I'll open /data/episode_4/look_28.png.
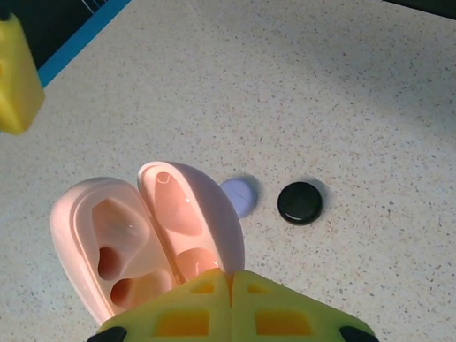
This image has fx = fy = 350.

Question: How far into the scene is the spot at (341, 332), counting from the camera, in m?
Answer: 0.061 m

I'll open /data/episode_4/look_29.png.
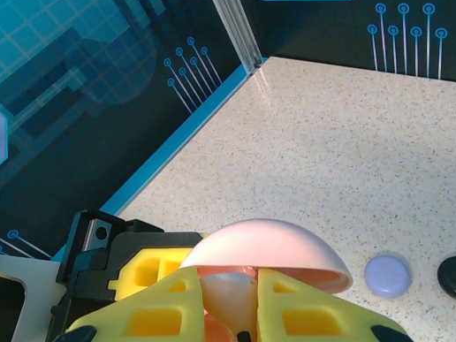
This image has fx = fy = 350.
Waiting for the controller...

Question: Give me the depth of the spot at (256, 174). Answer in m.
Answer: 0.602 m

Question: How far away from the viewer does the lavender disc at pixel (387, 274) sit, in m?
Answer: 0.400 m

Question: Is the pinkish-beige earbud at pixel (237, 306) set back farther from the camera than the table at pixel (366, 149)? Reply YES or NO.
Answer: NO

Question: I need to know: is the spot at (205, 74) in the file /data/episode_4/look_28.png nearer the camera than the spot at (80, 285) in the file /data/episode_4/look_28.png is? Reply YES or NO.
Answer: NO

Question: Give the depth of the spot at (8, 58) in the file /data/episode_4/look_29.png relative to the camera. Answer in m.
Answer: 0.539 m

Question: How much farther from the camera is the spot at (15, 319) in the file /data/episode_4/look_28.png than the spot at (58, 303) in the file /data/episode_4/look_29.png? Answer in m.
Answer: 0.302 m

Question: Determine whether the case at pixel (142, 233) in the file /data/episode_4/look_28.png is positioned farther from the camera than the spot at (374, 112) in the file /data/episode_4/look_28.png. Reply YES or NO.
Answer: NO

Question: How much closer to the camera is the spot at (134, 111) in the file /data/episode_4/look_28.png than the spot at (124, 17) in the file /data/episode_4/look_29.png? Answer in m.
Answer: 0.100 m

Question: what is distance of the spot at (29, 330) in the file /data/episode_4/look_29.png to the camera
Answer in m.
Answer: 0.130 m

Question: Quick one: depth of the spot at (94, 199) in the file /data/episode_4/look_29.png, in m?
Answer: 0.722 m

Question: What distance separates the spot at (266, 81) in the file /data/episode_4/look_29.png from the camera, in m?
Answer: 0.763 m

